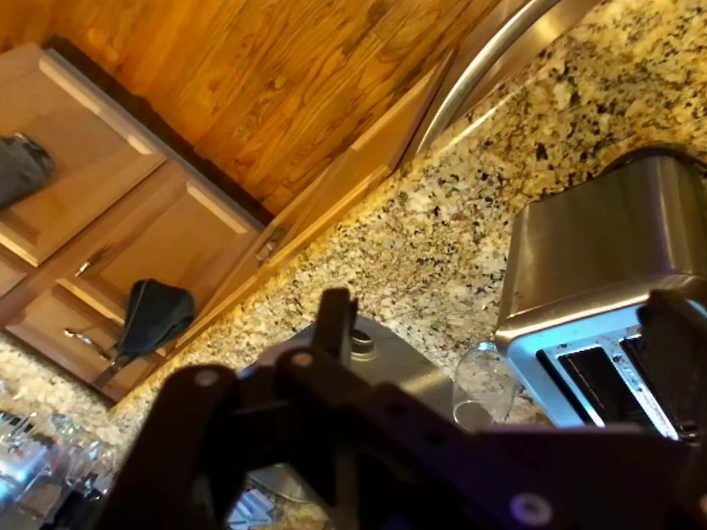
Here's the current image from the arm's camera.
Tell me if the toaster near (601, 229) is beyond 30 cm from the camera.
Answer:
Yes
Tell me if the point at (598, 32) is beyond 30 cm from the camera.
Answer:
Yes
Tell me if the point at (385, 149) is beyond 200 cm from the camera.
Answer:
No
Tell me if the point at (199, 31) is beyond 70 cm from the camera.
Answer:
Yes
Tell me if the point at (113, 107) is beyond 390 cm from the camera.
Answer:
No
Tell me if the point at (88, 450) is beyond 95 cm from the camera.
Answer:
Yes
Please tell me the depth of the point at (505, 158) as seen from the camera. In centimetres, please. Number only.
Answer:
55.9
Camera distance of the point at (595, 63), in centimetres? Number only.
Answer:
47.2
